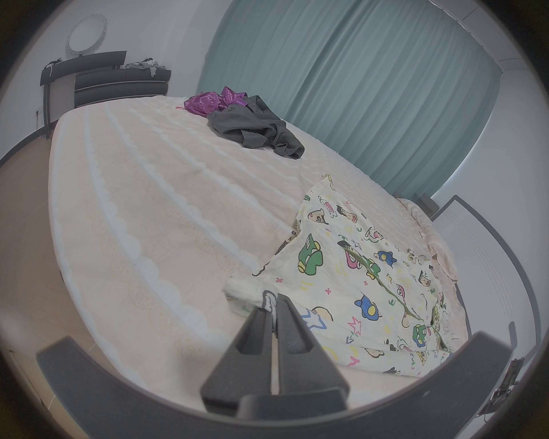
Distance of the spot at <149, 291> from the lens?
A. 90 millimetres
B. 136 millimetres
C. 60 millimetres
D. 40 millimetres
A
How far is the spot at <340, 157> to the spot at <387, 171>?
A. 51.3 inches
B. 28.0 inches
B
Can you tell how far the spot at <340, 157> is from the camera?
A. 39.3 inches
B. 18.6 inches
A
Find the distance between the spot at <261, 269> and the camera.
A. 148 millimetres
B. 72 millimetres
A
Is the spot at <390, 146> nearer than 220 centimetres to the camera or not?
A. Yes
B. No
A
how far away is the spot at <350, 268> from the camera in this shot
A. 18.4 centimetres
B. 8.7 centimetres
A
